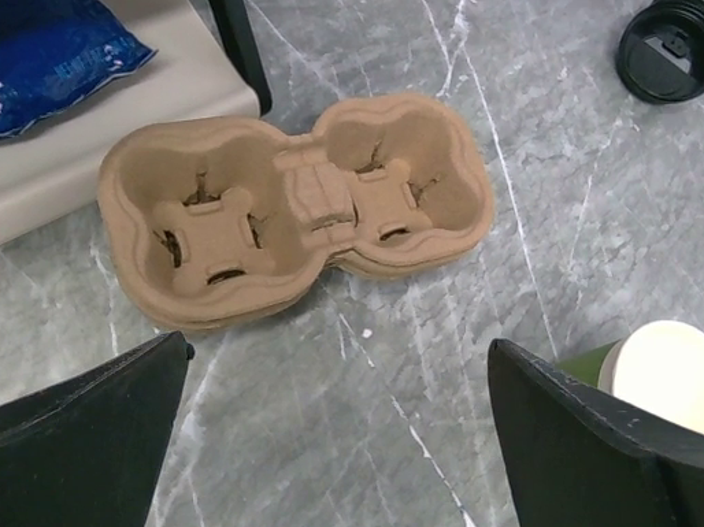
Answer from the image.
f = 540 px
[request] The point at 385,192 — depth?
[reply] 34.9 centimeters.
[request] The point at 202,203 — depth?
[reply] 30.6 centimeters.
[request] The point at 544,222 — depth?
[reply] 41.9 centimeters.
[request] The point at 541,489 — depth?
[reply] 10.4 centimeters.
